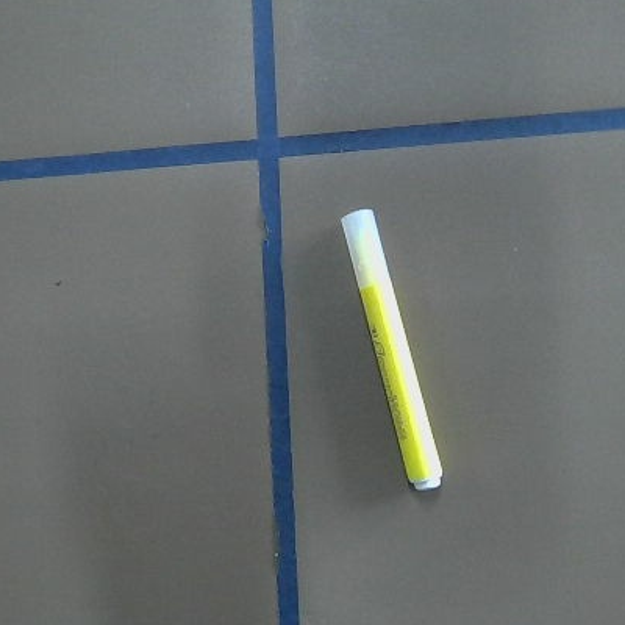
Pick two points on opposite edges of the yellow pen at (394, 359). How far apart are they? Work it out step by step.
Real span ≈ 13.3 cm
Edges: (355, 210), (428, 488)
Apparent span = sqrt((428 - 355)^2 + (488 - 210)^2) = 287 px
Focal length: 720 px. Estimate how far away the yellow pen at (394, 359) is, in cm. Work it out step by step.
Depth = focal length * real span / apparent span = 720 * 13.3 / 287 = 33.4 cm
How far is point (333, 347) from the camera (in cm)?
35.0
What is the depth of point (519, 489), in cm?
33.7
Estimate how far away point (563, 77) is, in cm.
34.4
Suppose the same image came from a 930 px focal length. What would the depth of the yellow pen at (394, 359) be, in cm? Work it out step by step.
Depth = focal length * real span / apparent span = 930 * 13.3 / 287 = 43.1 cm
